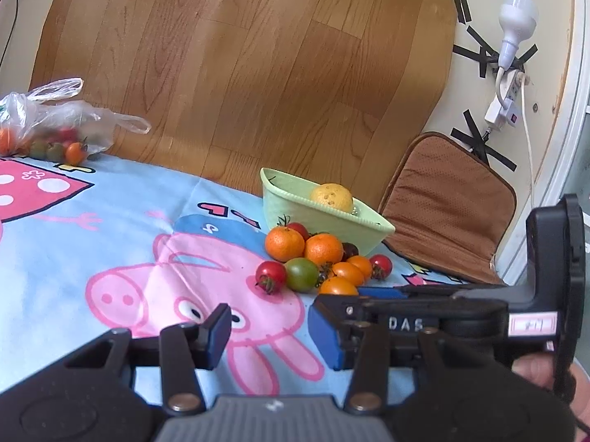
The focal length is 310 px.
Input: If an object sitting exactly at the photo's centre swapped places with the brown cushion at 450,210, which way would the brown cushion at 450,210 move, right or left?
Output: Left.
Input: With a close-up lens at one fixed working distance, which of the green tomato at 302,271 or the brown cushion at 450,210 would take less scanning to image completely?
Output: The green tomato.
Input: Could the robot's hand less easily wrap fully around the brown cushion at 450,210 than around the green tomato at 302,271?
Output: Yes.
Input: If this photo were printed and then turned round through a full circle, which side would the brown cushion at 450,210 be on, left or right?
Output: Right.
